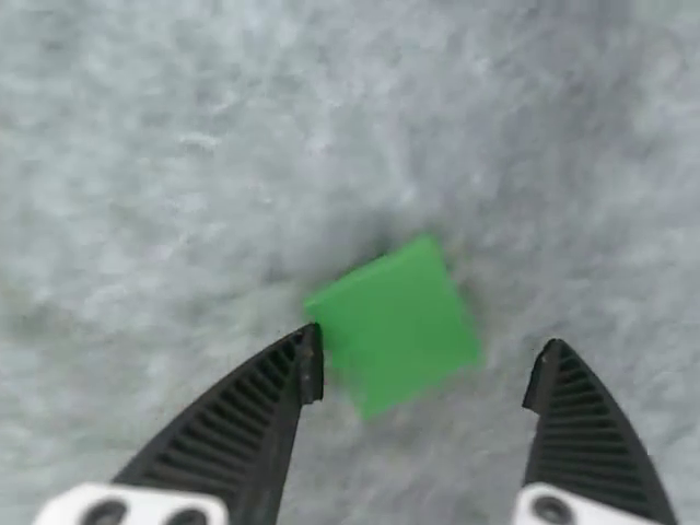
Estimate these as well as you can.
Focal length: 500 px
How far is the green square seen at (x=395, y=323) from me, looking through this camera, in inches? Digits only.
5.1
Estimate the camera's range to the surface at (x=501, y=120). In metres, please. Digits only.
0.133
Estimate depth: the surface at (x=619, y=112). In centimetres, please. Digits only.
13.7
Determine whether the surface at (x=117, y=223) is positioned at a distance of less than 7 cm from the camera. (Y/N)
N
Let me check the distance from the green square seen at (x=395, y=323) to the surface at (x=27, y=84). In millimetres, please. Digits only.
105
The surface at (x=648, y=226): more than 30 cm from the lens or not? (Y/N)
N
